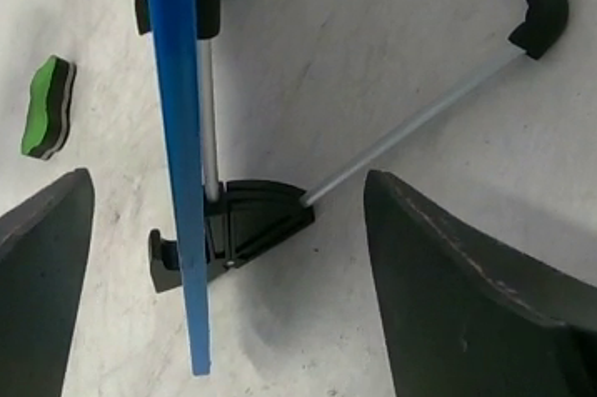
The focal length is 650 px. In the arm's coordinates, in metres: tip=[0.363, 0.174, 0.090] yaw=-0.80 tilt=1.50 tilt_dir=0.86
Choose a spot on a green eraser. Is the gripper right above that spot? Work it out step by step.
Green eraser: at (47, 130)
Where the gripper would land: (431, 264)
Gap right in the image: about -0.262 m
Gap up in the image: about 0.160 m
Image right, in the arm's axes = (cos(yaw), sin(yaw)) = (cos(-0.80), sin(-0.80)) = (0.697, -0.717)
Image up, in the arm's axes = (-sin(yaw), cos(yaw)) = (0.717, 0.697)
Move = gap right * image right + gap up * image up = -0.262 * (0.697, -0.717) + 0.160 * (0.717, 0.697) = (-0.068, 0.299) m
Target = tip + move = (0.363, 0.174) + (-0.068, 0.299) = (0.295, 0.473) m
Length of the move = sqrt((-0.068)^2 + 0.299^2) = 0.307 m
Lined up (within 0.02 m)? 0.307 >= 0.02, so no
